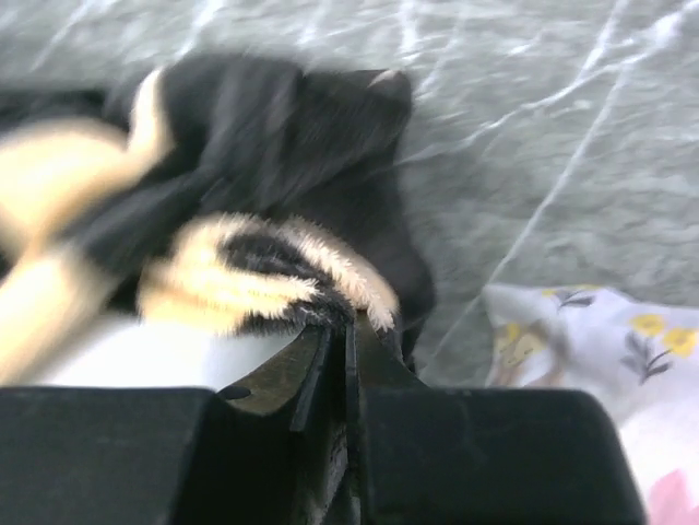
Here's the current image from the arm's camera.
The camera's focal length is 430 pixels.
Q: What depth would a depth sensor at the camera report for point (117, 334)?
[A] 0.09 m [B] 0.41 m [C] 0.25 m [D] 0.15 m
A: [D]
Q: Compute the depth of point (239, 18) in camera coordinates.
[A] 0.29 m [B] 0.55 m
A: [A]
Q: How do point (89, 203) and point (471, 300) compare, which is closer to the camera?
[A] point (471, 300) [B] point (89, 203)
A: [B]
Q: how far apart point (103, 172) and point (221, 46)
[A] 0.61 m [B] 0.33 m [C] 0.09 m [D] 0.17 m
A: [D]
